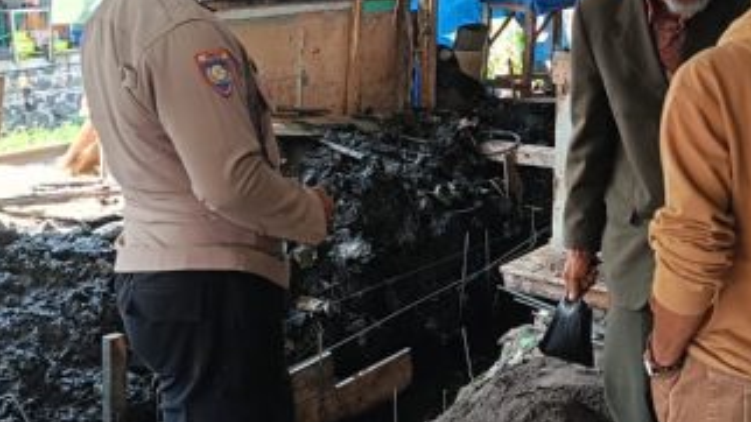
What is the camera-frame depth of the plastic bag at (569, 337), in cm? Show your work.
Edge pixels: (566, 300), (566, 362)
Actual size parallel to the image plane ≈ 19.6 cm
Size in the image = 362 - 300 = 62 px
Focal length ≈ 1100 px
Distance from the camera = focal length * actual size / size in the image = 1100 * 19.6 / 62 = 347.7 cm
